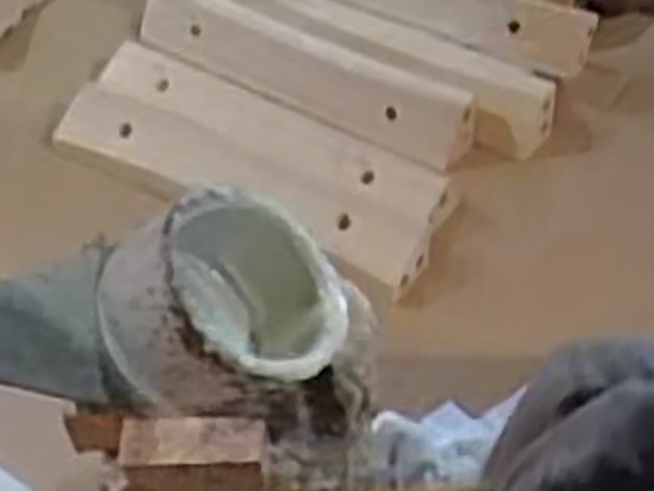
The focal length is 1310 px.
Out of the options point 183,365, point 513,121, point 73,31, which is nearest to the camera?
point 183,365

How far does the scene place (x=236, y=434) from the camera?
0.48 metres

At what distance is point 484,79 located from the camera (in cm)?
81.8

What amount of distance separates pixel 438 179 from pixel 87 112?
0.22 m

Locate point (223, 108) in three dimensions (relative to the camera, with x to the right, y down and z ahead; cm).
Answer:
(-6.5, -8.6, 81.4)

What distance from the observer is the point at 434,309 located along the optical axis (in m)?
0.72

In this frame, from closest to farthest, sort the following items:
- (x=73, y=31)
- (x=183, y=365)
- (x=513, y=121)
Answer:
(x=183, y=365) → (x=513, y=121) → (x=73, y=31)

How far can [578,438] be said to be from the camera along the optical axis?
330mm

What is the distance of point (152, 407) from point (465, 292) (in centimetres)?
28.4

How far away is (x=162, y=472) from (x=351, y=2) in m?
0.45

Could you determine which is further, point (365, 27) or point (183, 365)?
point (365, 27)

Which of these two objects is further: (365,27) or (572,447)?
(365,27)

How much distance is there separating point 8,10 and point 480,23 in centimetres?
33.6

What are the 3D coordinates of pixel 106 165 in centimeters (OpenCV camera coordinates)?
(-13.5, -4.9, 79.6)

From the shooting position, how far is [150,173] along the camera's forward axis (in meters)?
0.79

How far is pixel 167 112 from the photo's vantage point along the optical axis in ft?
2.66

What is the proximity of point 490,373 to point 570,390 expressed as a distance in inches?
14.17

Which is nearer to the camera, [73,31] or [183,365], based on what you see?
[183,365]

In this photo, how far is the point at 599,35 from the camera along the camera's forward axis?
867mm

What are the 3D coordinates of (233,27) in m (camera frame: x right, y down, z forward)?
(-0.062, -0.143, 0.858)

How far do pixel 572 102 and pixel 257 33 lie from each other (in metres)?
0.21

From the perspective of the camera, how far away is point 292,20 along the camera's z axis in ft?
2.81

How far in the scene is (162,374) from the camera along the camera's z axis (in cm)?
48.0
